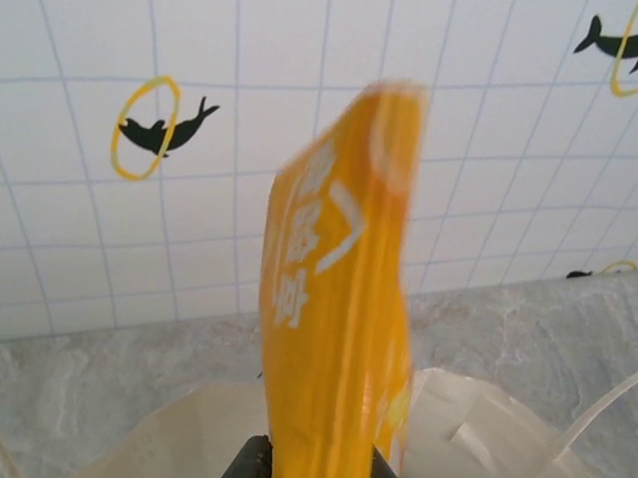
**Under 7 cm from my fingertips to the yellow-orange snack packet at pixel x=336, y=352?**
Yep

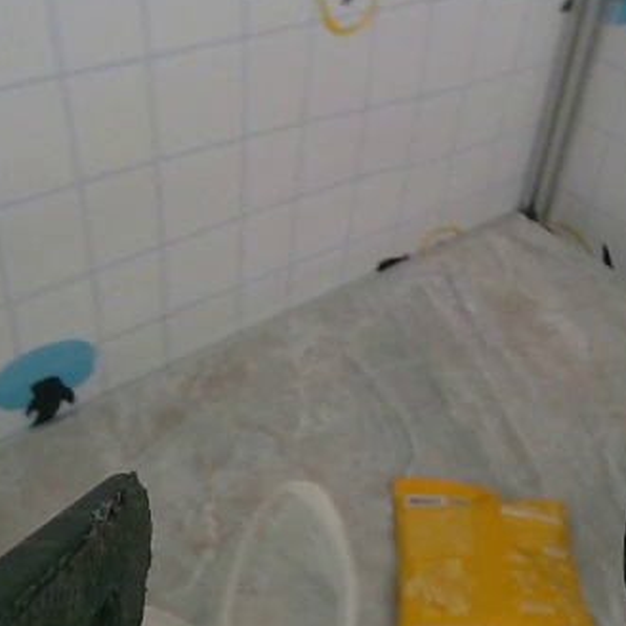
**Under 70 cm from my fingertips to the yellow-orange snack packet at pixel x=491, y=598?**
Yep

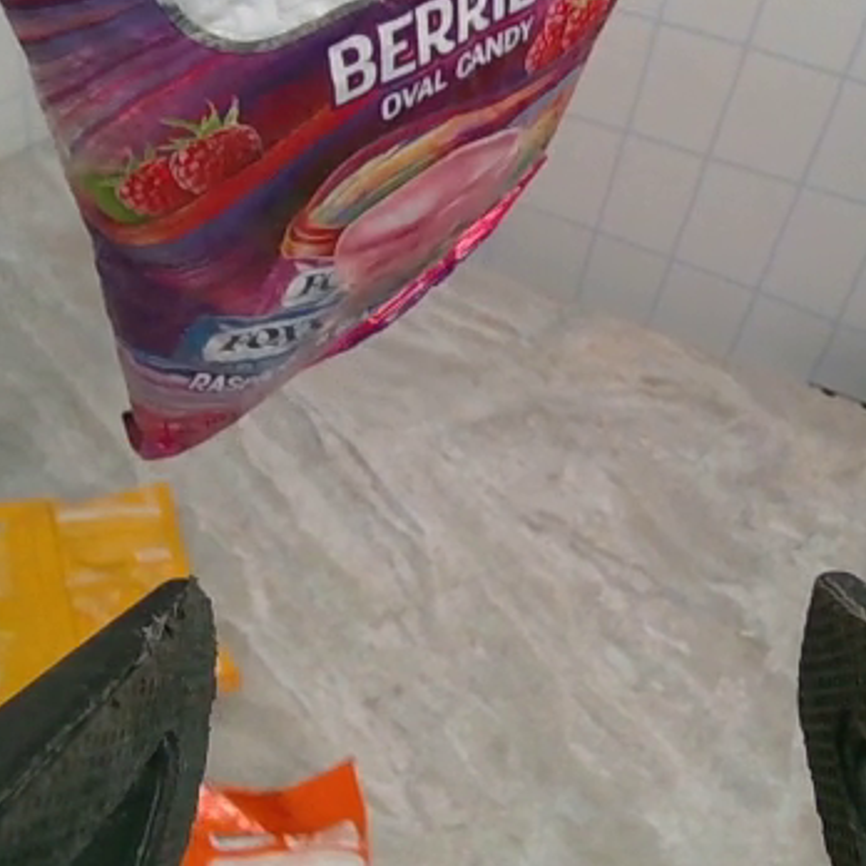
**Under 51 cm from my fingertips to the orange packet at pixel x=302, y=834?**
Yep

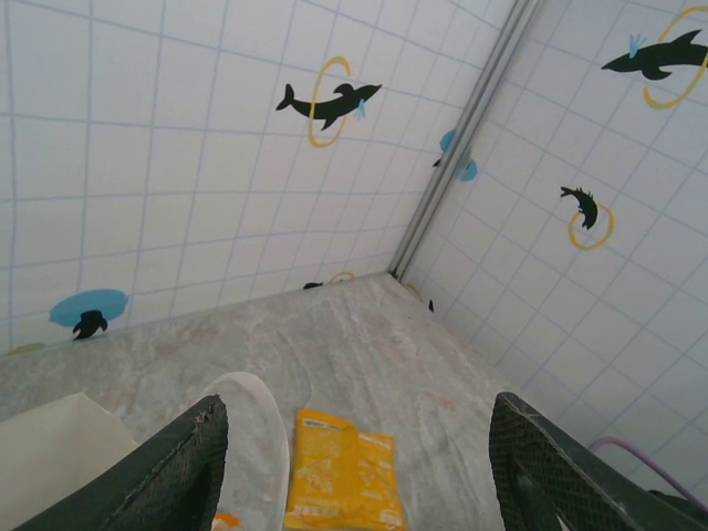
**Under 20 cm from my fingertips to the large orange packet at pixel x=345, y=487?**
Nope

